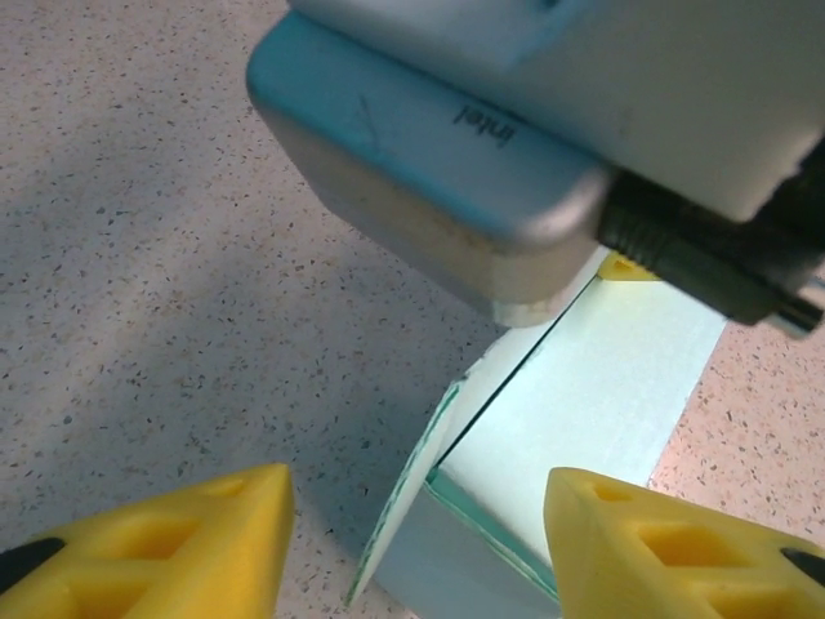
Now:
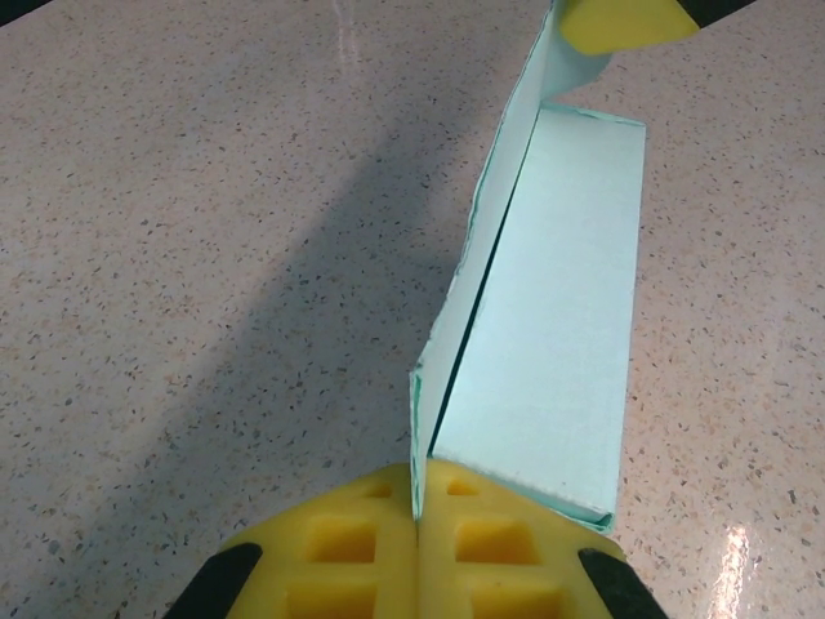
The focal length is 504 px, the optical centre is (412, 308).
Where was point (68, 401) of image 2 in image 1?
[68, 419]
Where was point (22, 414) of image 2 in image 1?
[12, 441]
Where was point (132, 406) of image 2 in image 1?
[145, 415]
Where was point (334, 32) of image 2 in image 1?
out of view
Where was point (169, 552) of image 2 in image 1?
hidden
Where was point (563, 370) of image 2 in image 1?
[658, 345]
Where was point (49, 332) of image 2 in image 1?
[17, 344]
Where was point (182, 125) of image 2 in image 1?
[114, 95]
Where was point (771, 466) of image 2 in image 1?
[713, 394]
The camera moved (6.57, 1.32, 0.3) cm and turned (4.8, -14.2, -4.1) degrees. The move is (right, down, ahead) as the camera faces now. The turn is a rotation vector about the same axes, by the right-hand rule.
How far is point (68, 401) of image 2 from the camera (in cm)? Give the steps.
Match in image 1: (68, 419)
Lens distortion: small
Corrected for the turn = (68, 419) rotated by (-4.8, 14.2, 4.1) degrees = (216, 429)
Shift in x = 216 - 68 = 148 px
Pixels from centre = 216 - 412 = -196 px
Depth = (focal length × move right - pixels from centre × move ahead) / shift = (504 × 6.57 - (-196) × 0.3) / 148 = (3311.28 - (-58.8)) / 148 = 3370.08 / 148 = 22.8 cm
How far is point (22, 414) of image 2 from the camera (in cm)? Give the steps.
Match in image 1: (12, 441)
Lens distortion: small
Corrected for the turn = (12, 441) rotated by (-4.8, 14.2, 4.1) degrees = (171, 443)
Shift in x = 171 - 22 = 149 px
Pixels from centre = 171 - 412 = -241 px
Depth = (focal length × move right - pixels from centre × move ahead) / shift = (504 × 6.57 - (-241) × 0.3) / 149 = (3311.28 - (-72.3)) / 149 = 3383.58 / 149 = 22.7 cm
